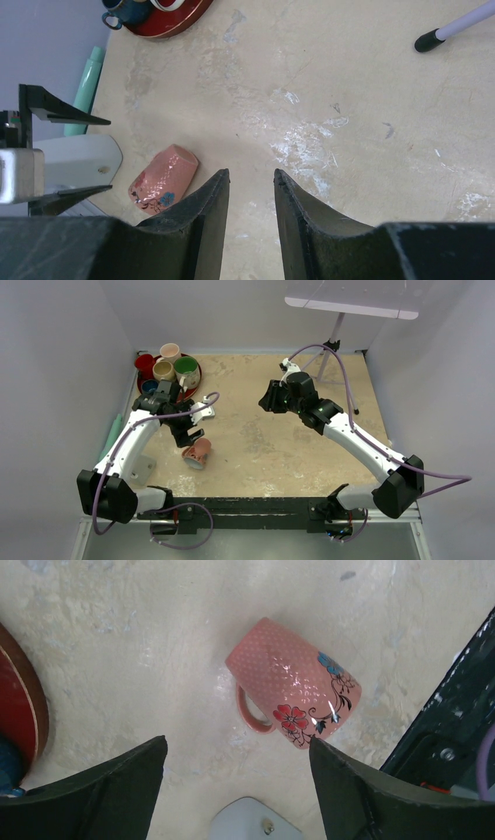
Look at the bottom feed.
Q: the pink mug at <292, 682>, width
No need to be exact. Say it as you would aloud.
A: Eleven centimetres.
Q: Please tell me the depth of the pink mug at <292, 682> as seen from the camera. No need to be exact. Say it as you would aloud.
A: Twenty centimetres.
